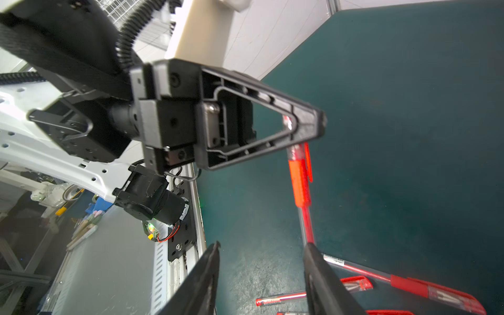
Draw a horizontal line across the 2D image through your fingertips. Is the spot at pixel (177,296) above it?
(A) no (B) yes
(A) no
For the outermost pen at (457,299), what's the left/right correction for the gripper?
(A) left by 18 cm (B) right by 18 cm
(B) right by 18 cm
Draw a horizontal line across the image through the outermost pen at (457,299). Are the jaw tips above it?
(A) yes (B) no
(A) yes
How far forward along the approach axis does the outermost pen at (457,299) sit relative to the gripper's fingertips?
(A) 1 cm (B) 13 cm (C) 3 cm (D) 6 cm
(C) 3 cm
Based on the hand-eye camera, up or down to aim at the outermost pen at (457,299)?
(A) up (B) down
(B) down
